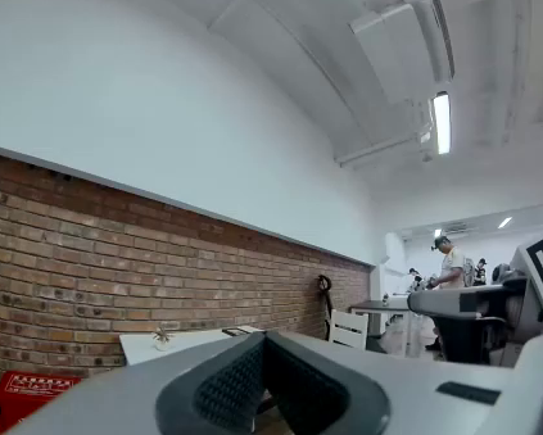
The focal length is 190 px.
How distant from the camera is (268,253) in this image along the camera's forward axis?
150.0 centimetres

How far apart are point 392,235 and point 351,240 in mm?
2261

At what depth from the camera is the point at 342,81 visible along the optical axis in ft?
6.605

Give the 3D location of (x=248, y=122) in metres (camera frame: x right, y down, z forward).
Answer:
(-0.173, -0.748, 1.437)

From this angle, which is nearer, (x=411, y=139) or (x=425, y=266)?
(x=411, y=139)

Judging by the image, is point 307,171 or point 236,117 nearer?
point 236,117

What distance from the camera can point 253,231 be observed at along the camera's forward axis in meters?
1.433

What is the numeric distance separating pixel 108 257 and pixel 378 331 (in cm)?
415.7

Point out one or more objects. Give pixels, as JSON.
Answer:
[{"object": "table", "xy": [184, 344]}]

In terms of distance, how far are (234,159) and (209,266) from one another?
0.706 m

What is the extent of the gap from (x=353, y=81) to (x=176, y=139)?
2.195 m

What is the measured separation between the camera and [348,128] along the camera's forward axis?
8.457 ft

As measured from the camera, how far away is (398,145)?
2.209m

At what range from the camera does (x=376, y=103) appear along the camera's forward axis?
7.362 feet

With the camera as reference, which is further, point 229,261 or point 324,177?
point 324,177

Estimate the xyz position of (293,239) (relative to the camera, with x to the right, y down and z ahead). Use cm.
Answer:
(18.1, 17.9, 158.1)

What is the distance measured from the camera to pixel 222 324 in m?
1.063

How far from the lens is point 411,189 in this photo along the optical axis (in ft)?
11.203
